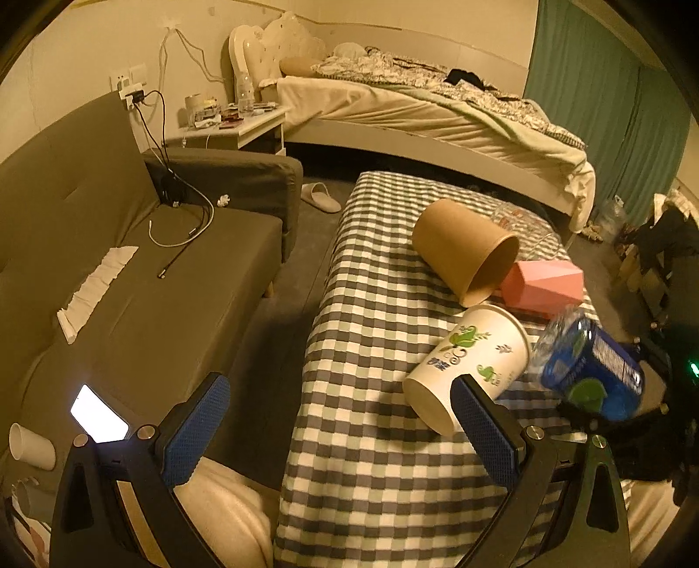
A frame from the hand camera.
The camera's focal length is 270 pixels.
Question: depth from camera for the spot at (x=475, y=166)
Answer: 110.1 cm

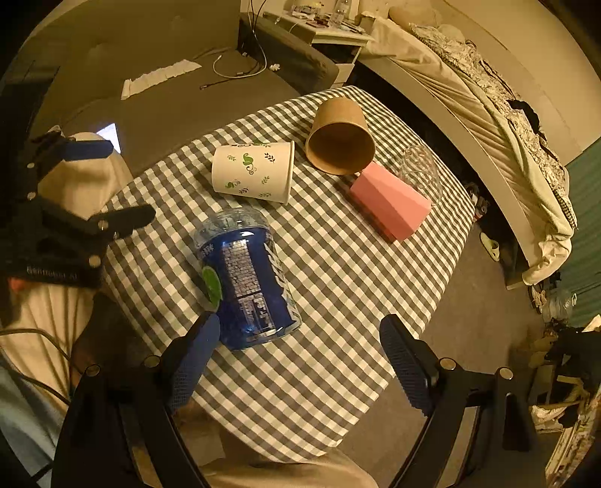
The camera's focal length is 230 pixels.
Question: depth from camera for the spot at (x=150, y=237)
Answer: 21.2 cm

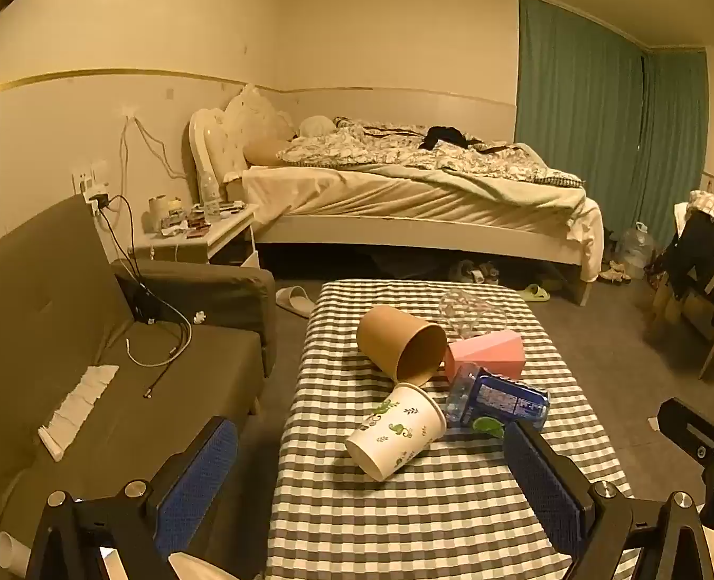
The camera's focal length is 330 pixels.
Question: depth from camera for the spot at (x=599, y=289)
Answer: 174.4 cm

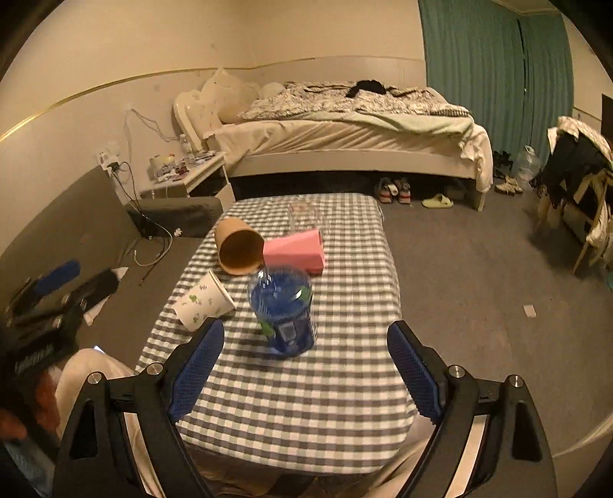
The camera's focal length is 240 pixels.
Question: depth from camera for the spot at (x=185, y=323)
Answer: 29.8 cm

